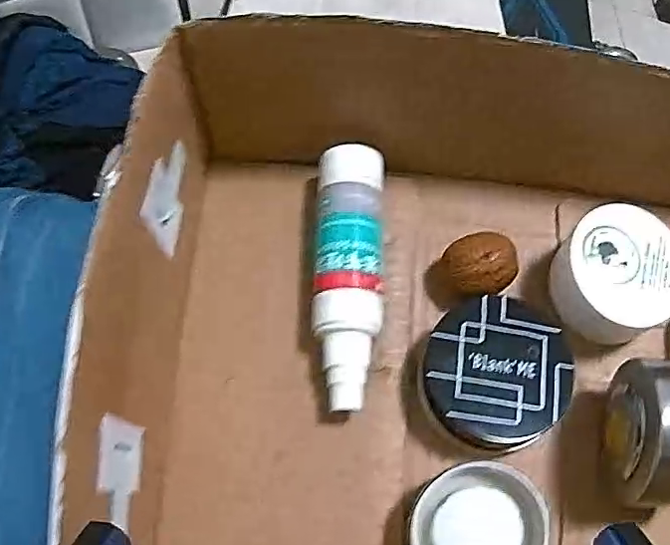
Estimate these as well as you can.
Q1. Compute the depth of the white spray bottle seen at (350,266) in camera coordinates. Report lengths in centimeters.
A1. ~28.1 cm

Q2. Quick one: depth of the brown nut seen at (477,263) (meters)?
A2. ~0.290 m

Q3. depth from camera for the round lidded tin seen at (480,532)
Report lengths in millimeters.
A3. ~246 mm

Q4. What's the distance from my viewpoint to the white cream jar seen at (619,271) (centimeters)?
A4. ~27.5 cm

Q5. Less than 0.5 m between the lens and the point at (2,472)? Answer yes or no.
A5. yes

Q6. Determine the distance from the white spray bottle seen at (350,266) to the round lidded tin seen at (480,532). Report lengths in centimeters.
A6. ~13.4 cm

